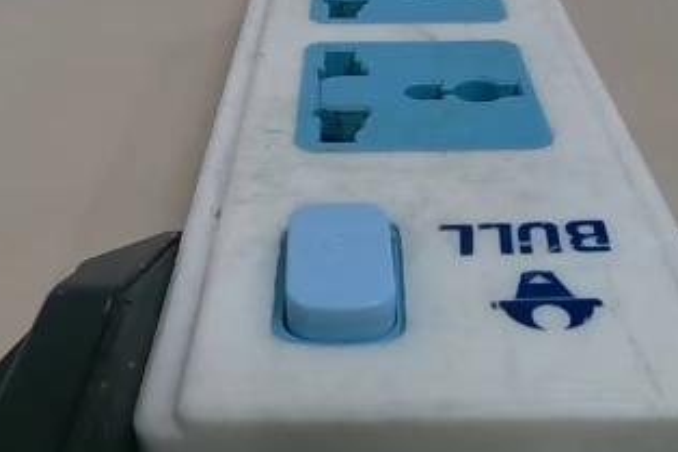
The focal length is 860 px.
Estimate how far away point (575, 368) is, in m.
0.076
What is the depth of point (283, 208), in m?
0.096
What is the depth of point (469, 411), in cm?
7.2
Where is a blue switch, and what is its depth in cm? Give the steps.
Location: (337, 273)
Endpoints: (277, 274), (402, 274)
Size in pixels = 402 - 277 = 125 px
Actual size ~ 1.2 cm
Distance = focal length * actual size / size in pixels = 860 * 1.2 / 125 = 8.3 cm
